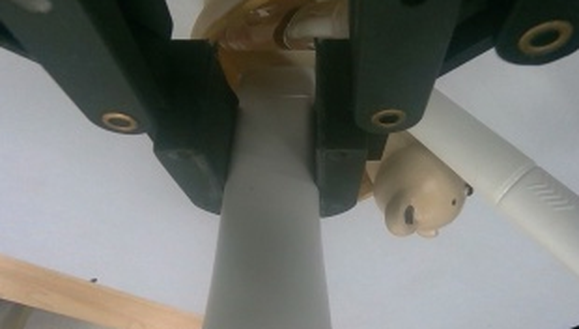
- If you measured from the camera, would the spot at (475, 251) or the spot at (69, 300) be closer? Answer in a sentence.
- The spot at (475, 251) is nearer the lens.
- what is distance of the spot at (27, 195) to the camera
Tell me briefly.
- Depth: 0.239 m.
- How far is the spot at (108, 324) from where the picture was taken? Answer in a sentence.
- I'd say 0.383 m.
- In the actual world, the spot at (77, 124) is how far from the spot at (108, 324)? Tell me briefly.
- Best guess: 0.253 m.
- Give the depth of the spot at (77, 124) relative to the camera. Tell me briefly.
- Estimated at 0.207 m.
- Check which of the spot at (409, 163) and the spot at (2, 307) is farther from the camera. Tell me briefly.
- The spot at (2, 307), I'd say.
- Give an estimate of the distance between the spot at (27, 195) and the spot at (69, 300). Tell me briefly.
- Around 0.156 m, point to point.
